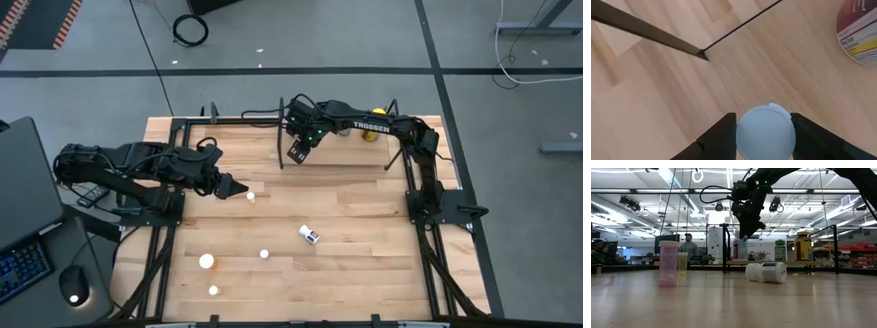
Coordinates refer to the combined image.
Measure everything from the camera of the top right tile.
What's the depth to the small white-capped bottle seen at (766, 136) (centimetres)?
about 9.7 centimetres
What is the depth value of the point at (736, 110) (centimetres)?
about 23.5 centimetres
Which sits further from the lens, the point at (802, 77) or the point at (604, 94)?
the point at (604, 94)
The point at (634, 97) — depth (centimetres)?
about 25.4 centimetres
